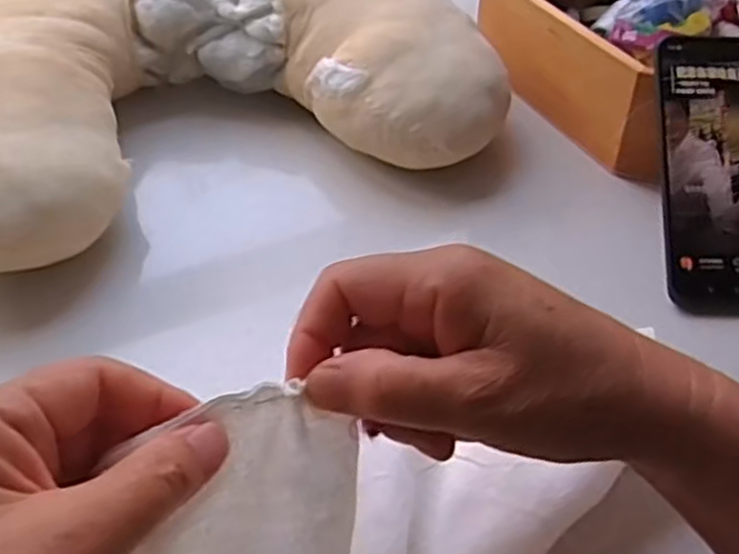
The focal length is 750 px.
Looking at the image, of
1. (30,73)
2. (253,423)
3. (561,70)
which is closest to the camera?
(253,423)

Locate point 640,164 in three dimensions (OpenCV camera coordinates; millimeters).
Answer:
(183, -78, 491)

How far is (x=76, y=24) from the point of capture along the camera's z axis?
1.651 ft

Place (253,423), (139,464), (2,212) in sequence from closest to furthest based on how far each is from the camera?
1. (139,464)
2. (253,423)
3. (2,212)

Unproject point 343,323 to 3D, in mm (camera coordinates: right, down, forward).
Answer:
(-9, 14, 259)

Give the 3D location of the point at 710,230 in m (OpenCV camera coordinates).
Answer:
(0.199, -0.029, 0.427)

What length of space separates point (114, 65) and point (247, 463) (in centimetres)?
36.7

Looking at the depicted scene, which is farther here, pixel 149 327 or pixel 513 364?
pixel 149 327

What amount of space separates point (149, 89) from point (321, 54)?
0.515 ft

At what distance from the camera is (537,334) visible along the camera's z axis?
236mm

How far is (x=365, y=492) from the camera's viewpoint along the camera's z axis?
332 mm

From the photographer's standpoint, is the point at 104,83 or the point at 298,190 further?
the point at 298,190

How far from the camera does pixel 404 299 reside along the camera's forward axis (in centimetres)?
24.7

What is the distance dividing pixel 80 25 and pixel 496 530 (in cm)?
41.8

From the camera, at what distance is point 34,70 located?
1.513 ft

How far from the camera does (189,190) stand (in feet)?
2.014

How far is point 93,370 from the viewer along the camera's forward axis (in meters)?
0.234

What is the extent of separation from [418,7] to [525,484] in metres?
0.354

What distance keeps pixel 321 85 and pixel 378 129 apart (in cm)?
5.7

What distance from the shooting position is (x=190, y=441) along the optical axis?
9.31 inches

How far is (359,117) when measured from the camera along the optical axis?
0.486 meters

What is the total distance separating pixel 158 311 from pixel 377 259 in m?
0.421
